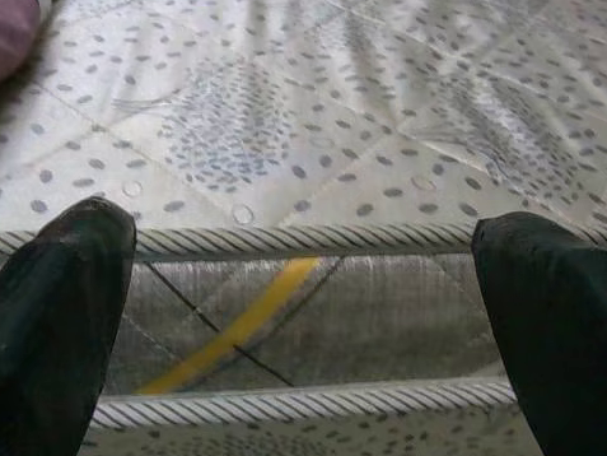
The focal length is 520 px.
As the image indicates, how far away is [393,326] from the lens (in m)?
0.226

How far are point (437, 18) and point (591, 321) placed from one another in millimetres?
353

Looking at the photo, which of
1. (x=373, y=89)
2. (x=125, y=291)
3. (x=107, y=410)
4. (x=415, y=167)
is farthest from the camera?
(x=373, y=89)

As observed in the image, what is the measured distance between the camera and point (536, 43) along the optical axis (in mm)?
370

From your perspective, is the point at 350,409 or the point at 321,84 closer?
the point at 350,409

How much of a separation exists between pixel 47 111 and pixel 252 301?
0.464 feet

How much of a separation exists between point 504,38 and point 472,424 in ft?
0.832

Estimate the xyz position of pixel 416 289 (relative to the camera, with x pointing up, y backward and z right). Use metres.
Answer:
(-0.026, -0.223, 0.047)

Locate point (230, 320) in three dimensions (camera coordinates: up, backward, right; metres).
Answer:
(-0.036, -0.206, -0.029)

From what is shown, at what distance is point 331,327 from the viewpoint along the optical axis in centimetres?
21.9

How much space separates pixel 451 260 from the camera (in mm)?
226

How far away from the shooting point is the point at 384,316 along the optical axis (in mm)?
223

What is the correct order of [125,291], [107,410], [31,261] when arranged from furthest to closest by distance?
[107,410] > [125,291] > [31,261]

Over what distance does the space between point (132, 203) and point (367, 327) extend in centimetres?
11.1

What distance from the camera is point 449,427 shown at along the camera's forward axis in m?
0.282

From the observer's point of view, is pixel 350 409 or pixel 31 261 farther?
pixel 350 409

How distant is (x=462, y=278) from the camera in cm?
22.7

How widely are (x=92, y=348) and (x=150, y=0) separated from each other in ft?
1.050

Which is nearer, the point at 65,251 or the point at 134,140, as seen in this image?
the point at 65,251

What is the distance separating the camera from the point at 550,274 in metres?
0.079

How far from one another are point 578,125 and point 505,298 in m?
0.252

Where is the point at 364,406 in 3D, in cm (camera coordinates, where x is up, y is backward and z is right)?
(-7.9, -23.6, 2.6)

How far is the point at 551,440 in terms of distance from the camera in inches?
3.22
